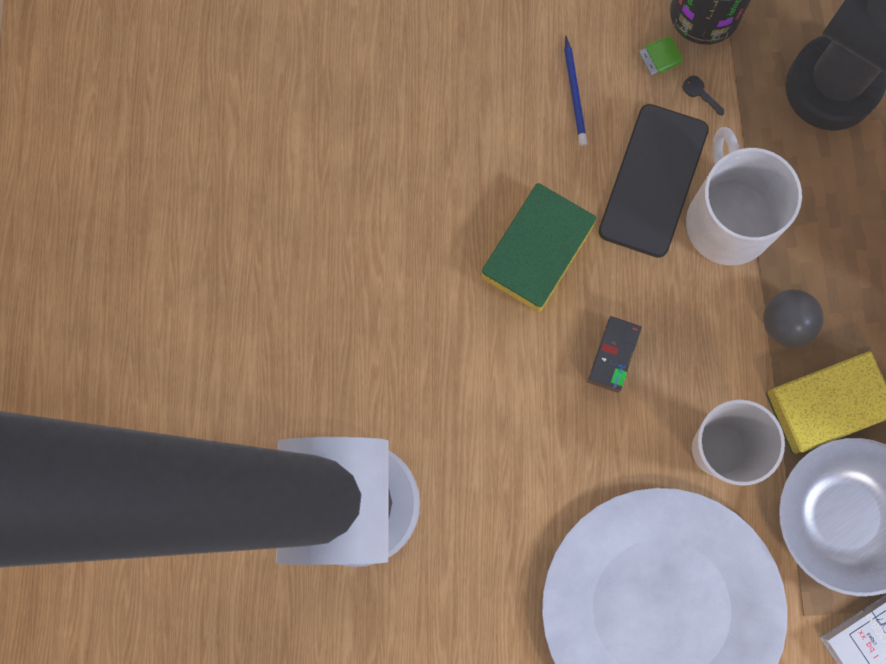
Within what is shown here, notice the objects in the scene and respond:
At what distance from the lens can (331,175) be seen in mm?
1190

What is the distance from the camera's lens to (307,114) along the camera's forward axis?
120.1cm

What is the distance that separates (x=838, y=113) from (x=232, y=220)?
0.624 metres

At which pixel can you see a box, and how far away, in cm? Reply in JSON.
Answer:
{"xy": [614, 354], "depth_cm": 111.9}

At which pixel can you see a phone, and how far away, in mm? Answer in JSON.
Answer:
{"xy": [653, 181], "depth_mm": 1165}

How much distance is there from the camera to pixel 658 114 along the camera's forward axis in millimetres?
1176

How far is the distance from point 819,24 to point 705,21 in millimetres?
143

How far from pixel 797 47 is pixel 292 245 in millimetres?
563

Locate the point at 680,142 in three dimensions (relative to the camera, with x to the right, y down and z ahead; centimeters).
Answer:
(24.4, -19.5, 117.0)

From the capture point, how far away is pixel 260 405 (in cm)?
115.4

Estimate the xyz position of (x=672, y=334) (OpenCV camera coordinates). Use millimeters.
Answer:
(231, 2, 1147)

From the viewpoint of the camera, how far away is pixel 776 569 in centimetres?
108.6

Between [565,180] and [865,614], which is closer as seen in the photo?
[865,614]

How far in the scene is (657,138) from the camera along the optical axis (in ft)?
3.845

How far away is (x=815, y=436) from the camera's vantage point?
3.567 feet

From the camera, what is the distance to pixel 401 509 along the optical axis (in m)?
1.096

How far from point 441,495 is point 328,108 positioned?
421mm

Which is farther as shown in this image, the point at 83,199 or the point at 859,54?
the point at 83,199

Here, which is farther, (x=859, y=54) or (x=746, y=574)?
(x=746, y=574)
